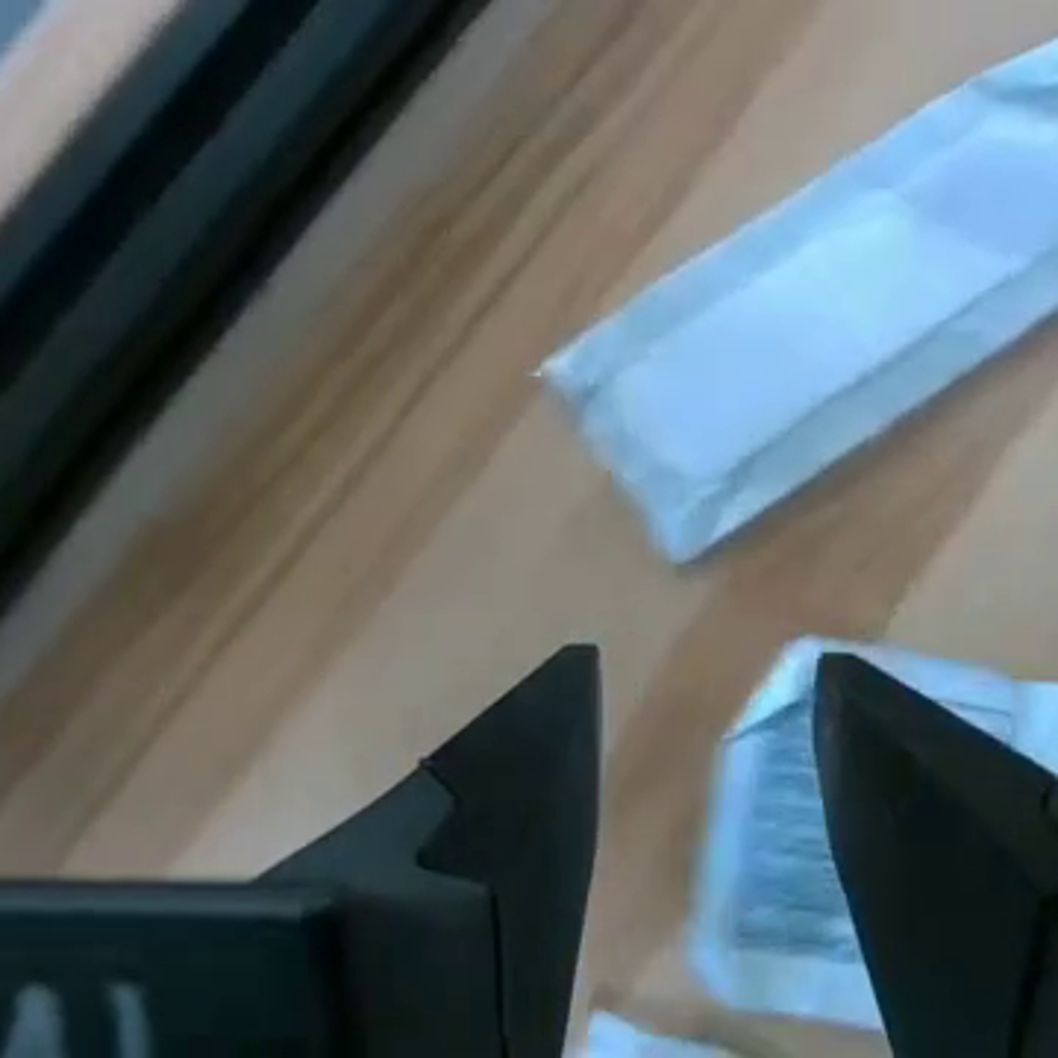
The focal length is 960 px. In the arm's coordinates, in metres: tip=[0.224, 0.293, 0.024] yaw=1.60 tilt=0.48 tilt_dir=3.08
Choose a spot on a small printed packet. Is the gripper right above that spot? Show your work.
Small printed packet: pixel (783, 856)
Where the gripper would land: (712, 698)
Gap right in the image: about 0.009 m
Gap up in the image: about -0.021 m
Image right, in the arm's axes = (cos(yaw), sin(yaw)) = (cos(1.60), sin(1.60)) = (-0.029, 1.000)
Image up, in the arm's axes = (-sin(yaw), cos(yaw)) = (-1.000, -0.029)
Move = gap right * image right + gap up * image up = 0.009 * (-0.029, 1.000) + (-0.021) * (-1.000, -0.029) = (0.021, 0.010) m
Goal = tip + move = (0.224, 0.293) + (0.021, 0.010) = (0.245, 0.303) m
Distance to move = sqrt(0.021^2 + 0.010^2) = 0.023 m
Lined up (within 0.02 m)? 0.023 >= 0.02, so no
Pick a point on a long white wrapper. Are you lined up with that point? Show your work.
Long white wrapper: pixel (871, 295)
Where the gripper would land: (712, 698)
Gap right in the image: about 0.022 m
Gap up in the image: about 0.053 m
Image right, in the arm's axes = (cos(yaw), sin(yaw)) = (cos(1.60), sin(1.60)) = (-0.029, 1.000)
Image up, in the arm's axes = (-sin(yaw), cos(yaw)) = (-1.000, -0.029)
Move = gap right * image right + gap up * image up = 0.022 * (-0.029, 1.000) + 0.053 * (-1.000, -0.029) = (-0.054, 0.020) m
Goal = tip + move = (0.224, 0.293) + (-0.054, 0.020) = (0.170, 0.313) m
Distance to move = sqrt((-0.054)^2 + 0.020^2) = 0.058 m
Lined up (within 0.02 m)? 0.058 >= 0.02, so no
